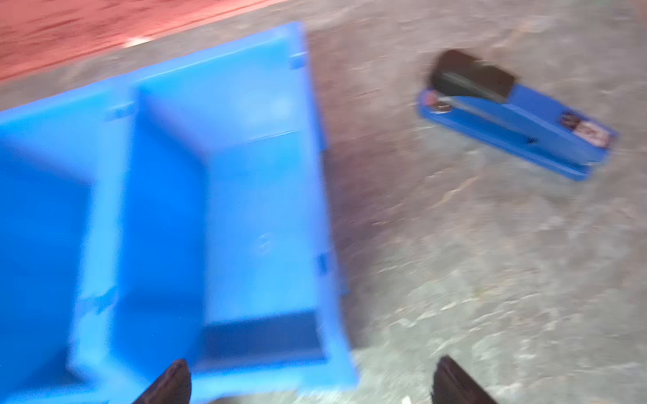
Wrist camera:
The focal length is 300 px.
I wonder if the point at 470,8 is further away from the camera than the point at 469,352. Format: JSON
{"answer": true}
I wonder if the point at 541,393 is further away from the camera than the point at 61,365. Format: JSON
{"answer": false}
I wonder if the point at 189,173 is further away from the camera than the point at 545,269. Format: JSON
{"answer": true}
